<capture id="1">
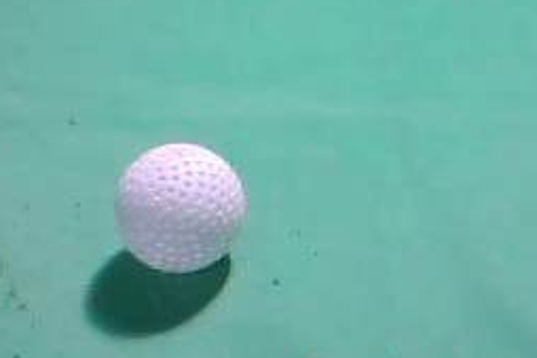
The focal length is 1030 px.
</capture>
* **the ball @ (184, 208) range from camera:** 0.305m.
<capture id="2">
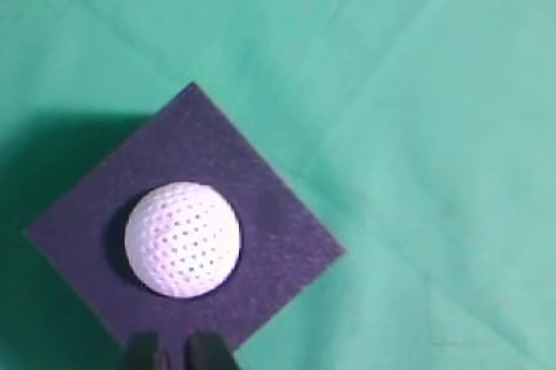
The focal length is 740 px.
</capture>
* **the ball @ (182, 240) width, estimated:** 0.041m.
